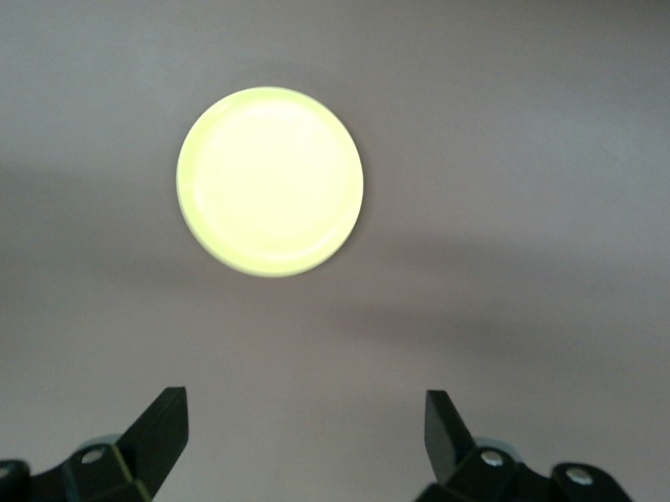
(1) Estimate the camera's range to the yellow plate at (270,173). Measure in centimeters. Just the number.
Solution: 41.3
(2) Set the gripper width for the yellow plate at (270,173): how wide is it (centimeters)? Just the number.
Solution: 18.7
